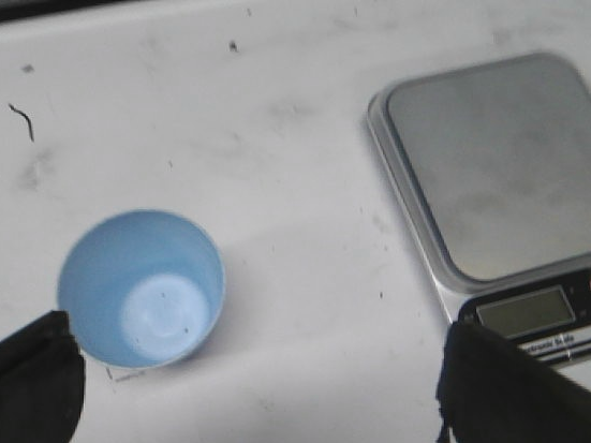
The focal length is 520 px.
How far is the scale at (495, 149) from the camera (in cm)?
31.7
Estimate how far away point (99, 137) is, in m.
0.35
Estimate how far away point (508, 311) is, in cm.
30.7
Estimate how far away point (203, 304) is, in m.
0.32
